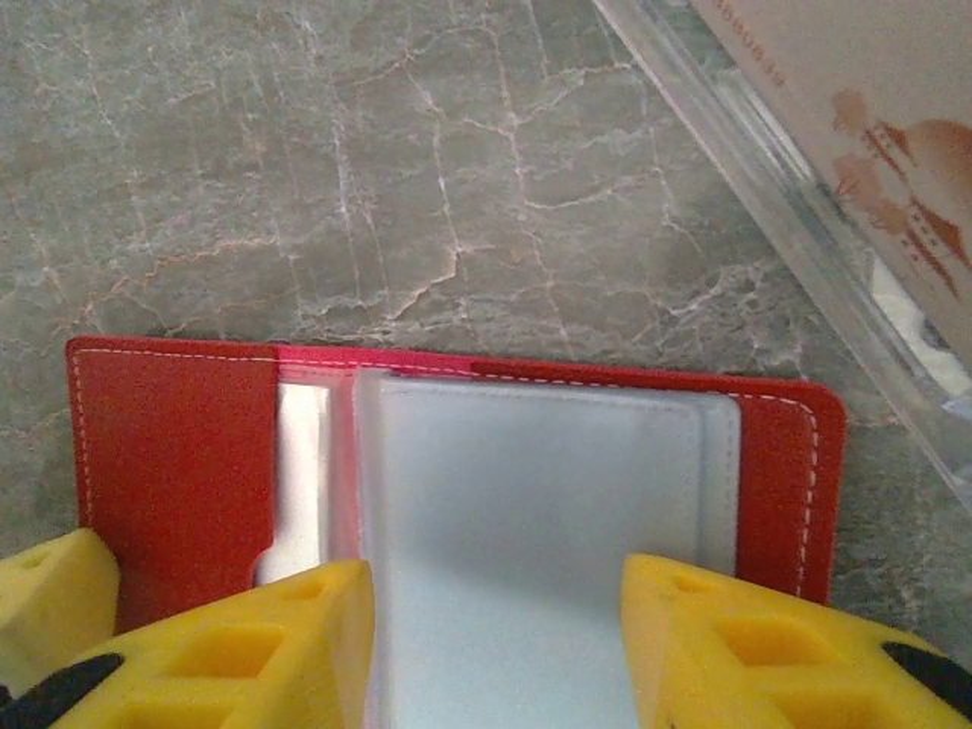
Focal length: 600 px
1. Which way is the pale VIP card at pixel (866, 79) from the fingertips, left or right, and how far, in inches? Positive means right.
1.6
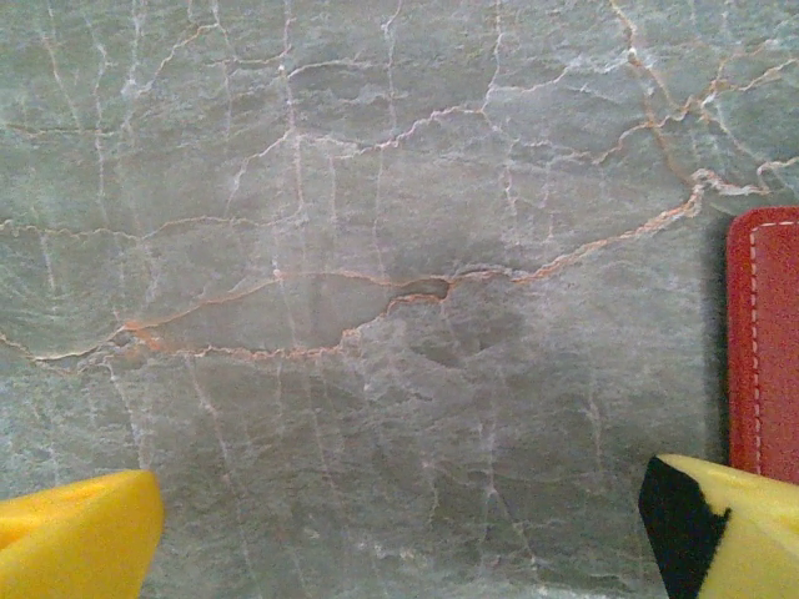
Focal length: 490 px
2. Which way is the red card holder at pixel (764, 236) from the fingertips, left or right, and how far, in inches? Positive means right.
2.8
